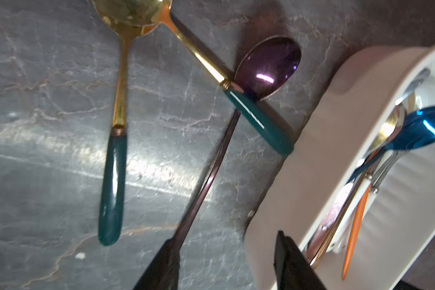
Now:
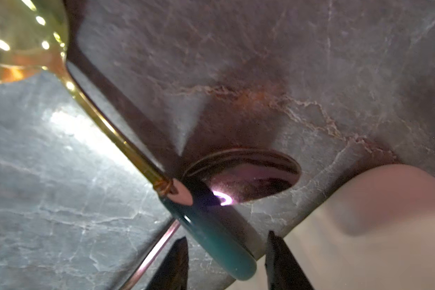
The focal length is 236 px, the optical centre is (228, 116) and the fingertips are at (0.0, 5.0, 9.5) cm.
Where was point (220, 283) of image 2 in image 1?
[272, 173]
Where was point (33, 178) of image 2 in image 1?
[155, 97]
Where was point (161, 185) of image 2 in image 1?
[225, 82]
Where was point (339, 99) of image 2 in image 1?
[315, 11]
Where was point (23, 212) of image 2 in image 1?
[151, 122]
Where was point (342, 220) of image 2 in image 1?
[338, 87]
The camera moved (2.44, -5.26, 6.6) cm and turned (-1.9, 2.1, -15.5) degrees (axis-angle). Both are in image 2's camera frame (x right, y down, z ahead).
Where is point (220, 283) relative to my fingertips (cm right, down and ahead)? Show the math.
In image 1: (272, 173)
Lens distortion: small
Corrected for the turn = (272, 173) rotated by (1.9, -2.1, 15.5) degrees = (247, 173)
Disparity in y = 173 − 283 = -110 px
Pixels from centre = 173 − 116 = 57 px
Depth = (focal length × move down − pixels from centre × move ahead) / disparity = (236 × (-5.26) − 57 × 6.6) / (-110) = (-1241.36 − 376.2) / (-110) = -1617.56 / (-110) = 14.7 cm
Right of the camera ≈ -0.5 cm
Down from the camera ≈ 9.8 cm
From the fingertips = (right, down, depth) − fingertips = (-0.5, 9.8, 14.7) − (0.0, 5.0, 9.5) = (-0.5, 4.8, 5.2) cm
If I closed now, would that point be between the fingertips? no
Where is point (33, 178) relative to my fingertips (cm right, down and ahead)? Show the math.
In image 1: (155, 97)
Lens distortion: small
Corrected for the turn = (155, 97) rotated by (1.9, -2.1, 15.5) degrees = (154, 69)
Disparity in x = 154 − 33 = 121 px
Pixels from centre = 154 − 228 = -74 px
Depth = (focal length × move right − pixels from centre × move ahead) / disparity = (236 × 2.44 − (-74) × 6.6) / 121 = (575.84 − (-488.4)) / 121 = 1064.24 / 121 = 8.8 cm
Right of the camera = (x − centre x) × depth / focal length = (33 − 228) × 8.8 / 236 = -7.3 cm
Down from the camera = (y − centre y) × depth / focal length = (178 − 116) × 8.8 / 236 = 2.3 cm
From the fingertips = (right, down, depth) − fingertips = (-7.3, 2.3, 8.8) − (0.0, 5.0, 9.5) = (-7.3, -2.7, -0.7) cm
If I closed now, would that point be between the fingertips? no
